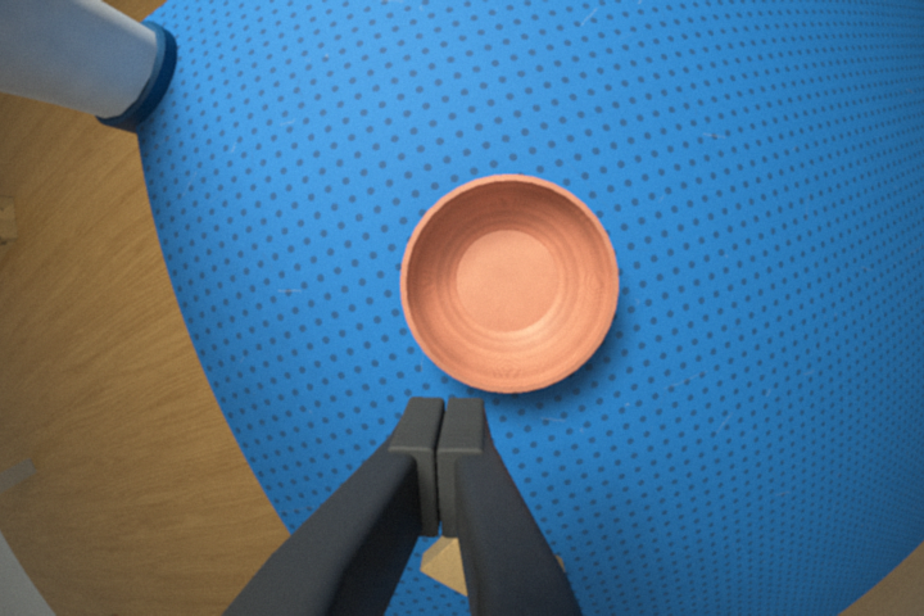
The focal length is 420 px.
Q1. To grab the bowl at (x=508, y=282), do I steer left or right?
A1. right

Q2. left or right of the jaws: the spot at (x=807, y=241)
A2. right

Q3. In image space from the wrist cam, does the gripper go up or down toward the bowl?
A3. up

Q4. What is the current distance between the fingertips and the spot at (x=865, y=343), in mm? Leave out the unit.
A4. 364

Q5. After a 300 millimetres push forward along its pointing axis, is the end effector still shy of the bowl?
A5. No

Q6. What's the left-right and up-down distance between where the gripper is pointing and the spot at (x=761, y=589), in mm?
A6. right by 287, down by 274

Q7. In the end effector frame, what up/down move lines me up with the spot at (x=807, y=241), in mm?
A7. up by 57

